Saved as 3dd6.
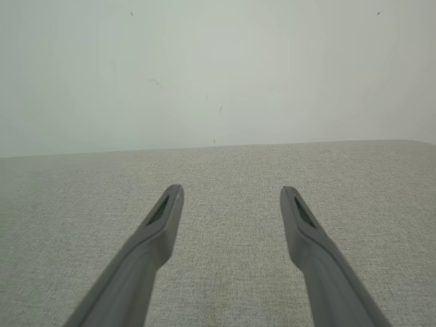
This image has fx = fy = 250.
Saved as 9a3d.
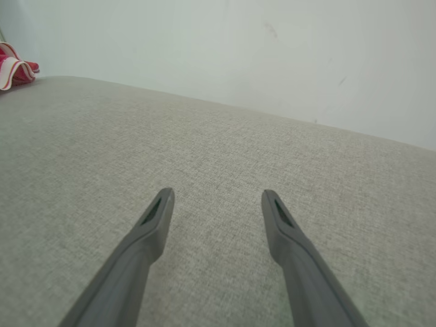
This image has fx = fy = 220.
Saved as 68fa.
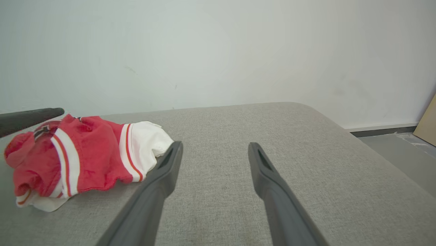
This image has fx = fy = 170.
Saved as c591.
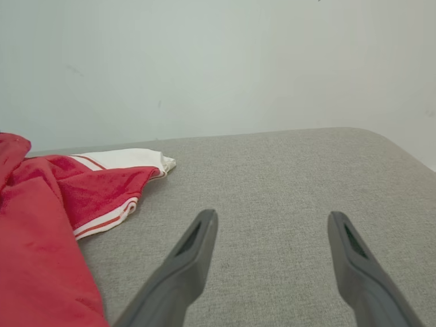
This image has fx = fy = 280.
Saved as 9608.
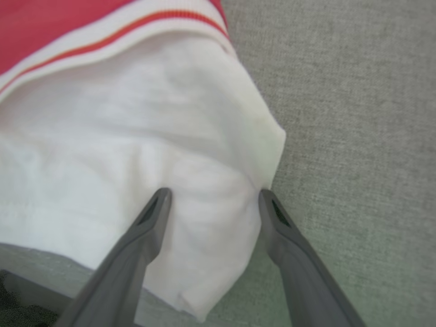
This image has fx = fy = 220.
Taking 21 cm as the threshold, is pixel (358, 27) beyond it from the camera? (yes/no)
No

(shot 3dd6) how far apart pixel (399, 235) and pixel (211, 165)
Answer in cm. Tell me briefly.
About 24 cm, straight-line.

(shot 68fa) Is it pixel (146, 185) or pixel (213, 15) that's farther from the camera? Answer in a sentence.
It would be pixel (213, 15).

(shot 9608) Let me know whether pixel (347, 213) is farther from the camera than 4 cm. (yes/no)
Yes

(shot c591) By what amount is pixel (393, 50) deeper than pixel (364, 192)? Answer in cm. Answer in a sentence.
The gap is 35 cm.

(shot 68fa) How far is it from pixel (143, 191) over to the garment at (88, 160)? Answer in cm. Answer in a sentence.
The distance is about 18 cm.

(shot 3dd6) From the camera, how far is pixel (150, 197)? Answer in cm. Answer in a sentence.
Pixel (150, 197) sits about 31 cm away.

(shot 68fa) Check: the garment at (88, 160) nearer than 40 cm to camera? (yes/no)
Yes

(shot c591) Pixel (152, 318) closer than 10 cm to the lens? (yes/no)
Yes

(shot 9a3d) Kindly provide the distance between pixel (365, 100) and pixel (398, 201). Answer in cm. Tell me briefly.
38 cm or so.

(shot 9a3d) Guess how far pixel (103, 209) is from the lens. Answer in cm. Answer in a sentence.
I'd say 13 cm.

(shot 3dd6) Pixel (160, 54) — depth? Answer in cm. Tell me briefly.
Looks like 62 cm.

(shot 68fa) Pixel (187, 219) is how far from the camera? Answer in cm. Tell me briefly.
About 19 cm from the camera.

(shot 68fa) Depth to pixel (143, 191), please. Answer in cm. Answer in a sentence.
Pixel (143, 191) sits about 7 cm away.

